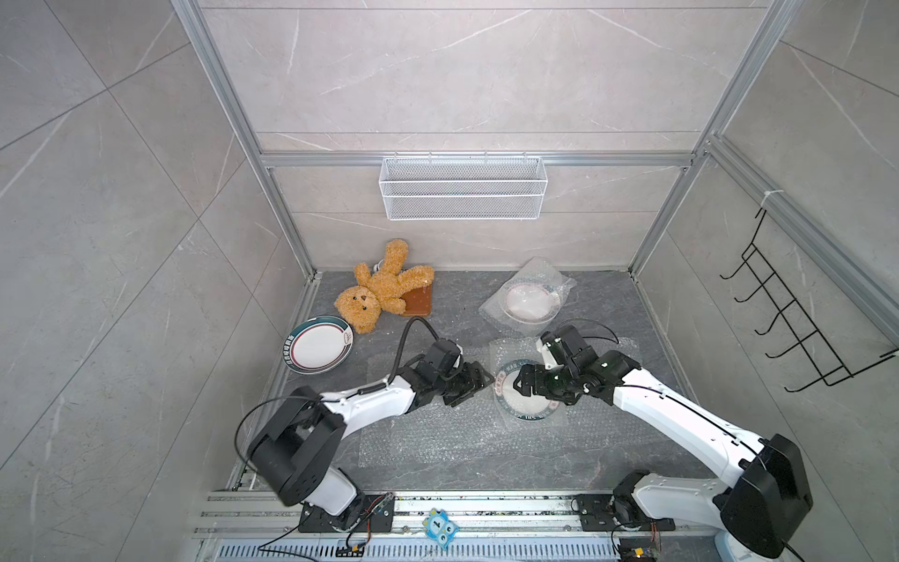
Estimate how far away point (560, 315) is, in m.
1.100
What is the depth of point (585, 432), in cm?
86.4
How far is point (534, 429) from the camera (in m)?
0.857
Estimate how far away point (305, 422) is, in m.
0.492
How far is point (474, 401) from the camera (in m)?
0.908
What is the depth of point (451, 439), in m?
0.852
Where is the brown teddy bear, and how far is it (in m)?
(361, 307), 1.019 m
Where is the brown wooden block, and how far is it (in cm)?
(418, 299), 110.7 cm
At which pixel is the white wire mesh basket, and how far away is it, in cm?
(499, 193), 89.6 cm
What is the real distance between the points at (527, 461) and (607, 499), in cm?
18.7
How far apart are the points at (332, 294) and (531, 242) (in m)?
0.702
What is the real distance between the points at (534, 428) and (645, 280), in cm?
74.7
